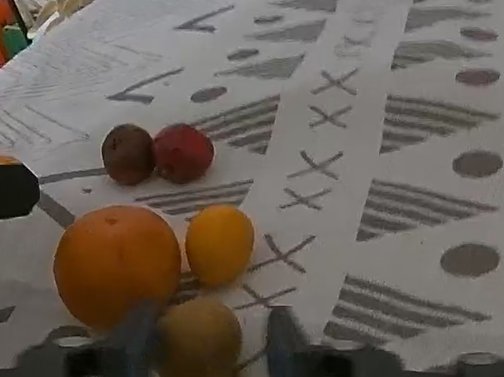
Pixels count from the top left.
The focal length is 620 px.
Which way do you tap the yellowish fruit seen at (199, 334), right or left in this view, to open the gap between it and the orange seen at (116, 259)?
=> right
If the gripper were lined up over the orange seen at (116, 259) but meant to reach the yellowish fruit seen at (199, 334), which way should it shift in the image, left or right?
=> right
